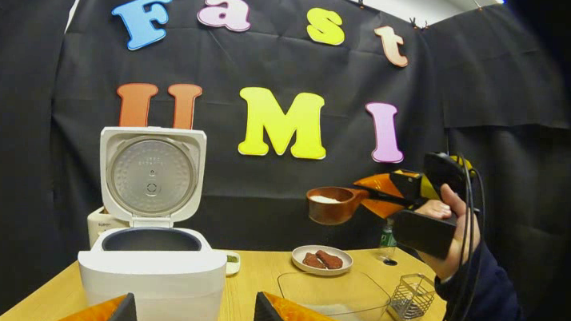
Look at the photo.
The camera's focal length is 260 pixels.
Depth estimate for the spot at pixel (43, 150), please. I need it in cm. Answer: ~56.2 cm.
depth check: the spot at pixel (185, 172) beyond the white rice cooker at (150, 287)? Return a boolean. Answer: True
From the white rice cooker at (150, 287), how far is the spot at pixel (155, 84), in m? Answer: ~0.788 m.
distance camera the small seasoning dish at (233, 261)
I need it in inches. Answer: ~25.3 in.
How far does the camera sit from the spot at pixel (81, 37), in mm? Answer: ~650 mm.
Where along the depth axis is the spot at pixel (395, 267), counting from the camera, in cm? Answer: ~71.7 cm.
